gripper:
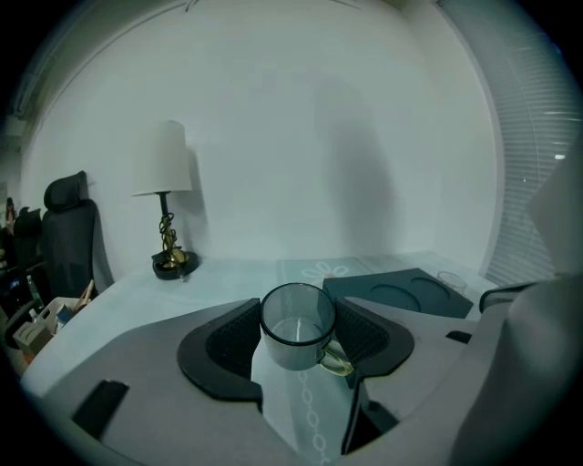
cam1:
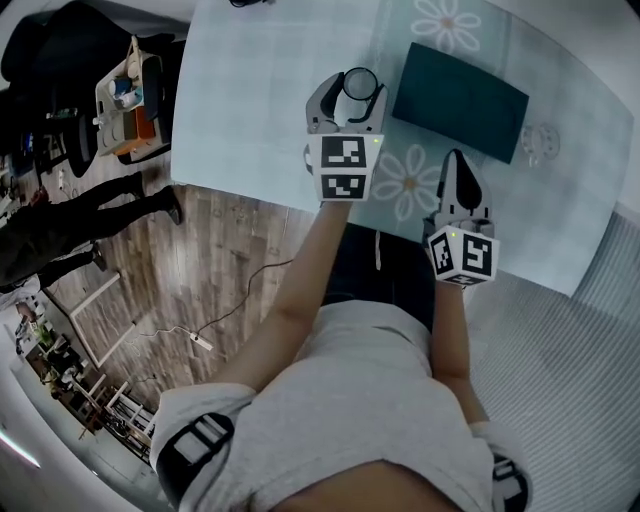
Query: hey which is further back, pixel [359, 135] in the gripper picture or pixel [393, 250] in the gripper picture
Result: pixel [393, 250] in the gripper picture
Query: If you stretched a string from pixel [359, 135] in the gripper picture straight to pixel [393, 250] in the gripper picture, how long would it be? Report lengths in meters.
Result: 0.444 m
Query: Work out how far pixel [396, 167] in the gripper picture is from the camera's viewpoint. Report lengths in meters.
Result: 0.395 m
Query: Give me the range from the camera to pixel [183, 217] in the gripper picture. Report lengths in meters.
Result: 0.350 m
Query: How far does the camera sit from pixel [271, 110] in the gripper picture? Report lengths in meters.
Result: 0.305 m
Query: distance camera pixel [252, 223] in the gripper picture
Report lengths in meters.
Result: 0.386 m
